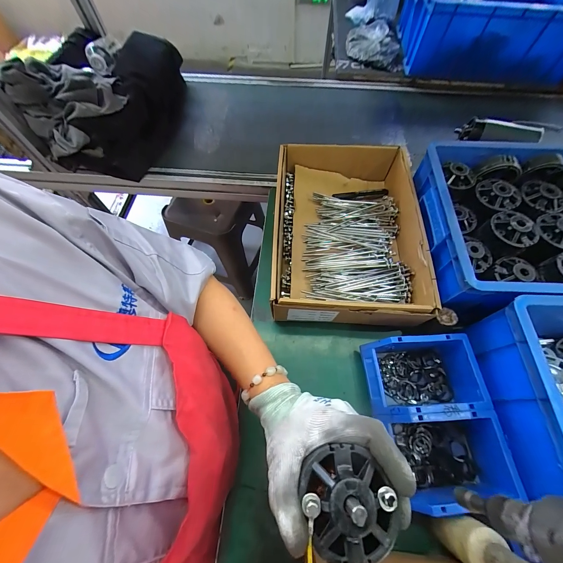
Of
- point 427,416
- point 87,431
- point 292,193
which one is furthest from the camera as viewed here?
point 292,193

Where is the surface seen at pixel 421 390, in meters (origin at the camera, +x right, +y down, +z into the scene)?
(0.233, 0.181, 0.428)

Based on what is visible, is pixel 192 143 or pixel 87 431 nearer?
pixel 87 431

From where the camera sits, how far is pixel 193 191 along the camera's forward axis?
2.235 feet

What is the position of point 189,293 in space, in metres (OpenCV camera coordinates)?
(-0.113, 0.014, 0.315)

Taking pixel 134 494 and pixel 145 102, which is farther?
pixel 145 102

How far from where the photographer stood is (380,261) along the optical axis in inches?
18.78

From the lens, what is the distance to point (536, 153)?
481 mm

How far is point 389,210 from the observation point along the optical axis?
543 mm

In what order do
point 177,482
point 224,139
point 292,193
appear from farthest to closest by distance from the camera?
point 224,139, point 292,193, point 177,482

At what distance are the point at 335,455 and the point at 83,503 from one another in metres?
0.17

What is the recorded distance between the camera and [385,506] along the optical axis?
18.5 centimetres

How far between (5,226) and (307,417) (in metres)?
0.26

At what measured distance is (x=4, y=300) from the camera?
0.494ft

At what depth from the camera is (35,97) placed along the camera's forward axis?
0.55m

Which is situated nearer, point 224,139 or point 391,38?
point 224,139

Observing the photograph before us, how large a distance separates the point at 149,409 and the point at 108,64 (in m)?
0.91

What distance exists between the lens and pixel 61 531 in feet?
0.48

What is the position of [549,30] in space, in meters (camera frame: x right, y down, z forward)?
(0.699, -0.655, 0.672)

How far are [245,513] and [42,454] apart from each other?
1.128 ft

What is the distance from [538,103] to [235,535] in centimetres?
144.2

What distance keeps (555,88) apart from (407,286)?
0.91m

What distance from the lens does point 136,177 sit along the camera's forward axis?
66.0cm
